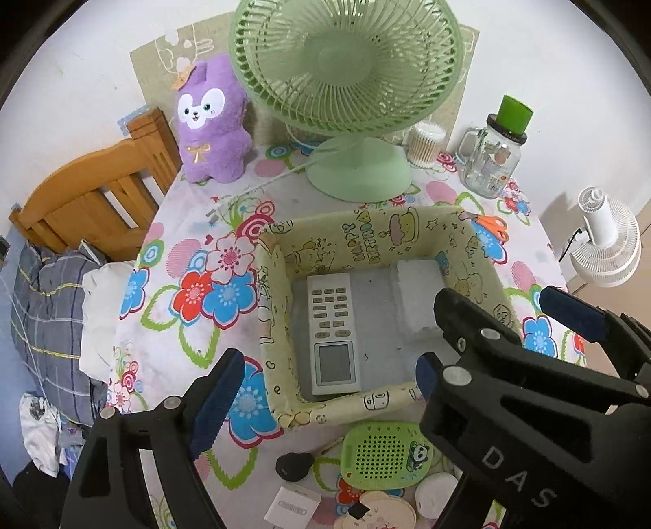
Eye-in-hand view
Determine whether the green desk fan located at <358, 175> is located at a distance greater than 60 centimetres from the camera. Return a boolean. False
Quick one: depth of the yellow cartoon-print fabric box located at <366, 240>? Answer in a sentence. I'd estimate 23.2 centimetres.
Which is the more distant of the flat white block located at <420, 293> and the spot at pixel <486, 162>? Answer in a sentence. I'd go with the spot at pixel <486, 162>.
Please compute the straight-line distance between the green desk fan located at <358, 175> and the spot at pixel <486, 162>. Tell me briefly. Estimated: 21.2 centimetres.
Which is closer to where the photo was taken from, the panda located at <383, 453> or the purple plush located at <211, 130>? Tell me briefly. The panda, I think.
